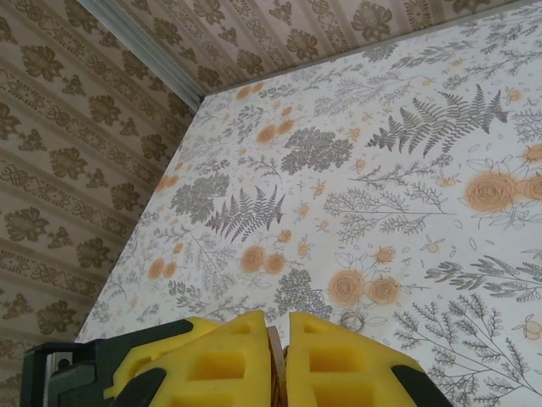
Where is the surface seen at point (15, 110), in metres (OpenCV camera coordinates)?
(-0.475, -0.170, 0.602)

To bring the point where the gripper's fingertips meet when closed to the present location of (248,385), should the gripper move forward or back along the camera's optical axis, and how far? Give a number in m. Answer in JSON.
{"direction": "back", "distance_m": 0.036}

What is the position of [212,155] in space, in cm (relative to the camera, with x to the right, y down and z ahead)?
(-12.1, -9.5, 66.1)

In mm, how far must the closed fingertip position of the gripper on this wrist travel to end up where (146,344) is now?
71

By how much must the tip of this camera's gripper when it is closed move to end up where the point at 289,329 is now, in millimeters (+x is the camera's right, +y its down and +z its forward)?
(17, 107, 280)

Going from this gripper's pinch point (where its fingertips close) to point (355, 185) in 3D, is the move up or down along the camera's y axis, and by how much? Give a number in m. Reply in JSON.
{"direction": "up", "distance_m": 0.058}

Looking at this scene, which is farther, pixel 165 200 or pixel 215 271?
pixel 165 200

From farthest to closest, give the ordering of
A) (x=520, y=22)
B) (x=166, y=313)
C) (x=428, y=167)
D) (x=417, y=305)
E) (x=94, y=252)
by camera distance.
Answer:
(x=94, y=252)
(x=166, y=313)
(x=520, y=22)
(x=428, y=167)
(x=417, y=305)

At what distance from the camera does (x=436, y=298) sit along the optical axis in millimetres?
302

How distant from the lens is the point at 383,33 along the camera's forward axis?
552mm

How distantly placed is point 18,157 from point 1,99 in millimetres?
103

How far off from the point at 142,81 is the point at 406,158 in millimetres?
654

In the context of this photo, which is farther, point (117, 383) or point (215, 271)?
point (215, 271)

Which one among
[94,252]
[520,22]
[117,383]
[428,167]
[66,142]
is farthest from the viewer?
[94,252]

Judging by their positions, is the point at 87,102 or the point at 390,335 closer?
the point at 390,335

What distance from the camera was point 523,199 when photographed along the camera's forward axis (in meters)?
0.301

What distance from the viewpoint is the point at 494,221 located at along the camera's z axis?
1.006 ft

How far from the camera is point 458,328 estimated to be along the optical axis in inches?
11.03

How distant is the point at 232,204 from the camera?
1.787 feet

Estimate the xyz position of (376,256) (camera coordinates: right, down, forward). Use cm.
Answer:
(11.1, 5.7, 35.6)

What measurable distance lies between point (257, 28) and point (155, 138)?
14.32 inches

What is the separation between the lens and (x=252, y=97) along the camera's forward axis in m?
0.683

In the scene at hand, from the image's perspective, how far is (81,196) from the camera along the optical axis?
27.24 inches

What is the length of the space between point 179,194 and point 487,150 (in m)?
0.517

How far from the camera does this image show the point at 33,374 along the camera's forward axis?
0.139 metres

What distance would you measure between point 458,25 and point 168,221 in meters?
0.565

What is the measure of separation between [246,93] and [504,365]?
2.051ft
